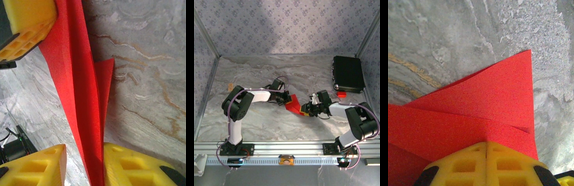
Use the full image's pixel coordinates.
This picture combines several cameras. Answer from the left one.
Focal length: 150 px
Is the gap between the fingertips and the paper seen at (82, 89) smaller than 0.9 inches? No
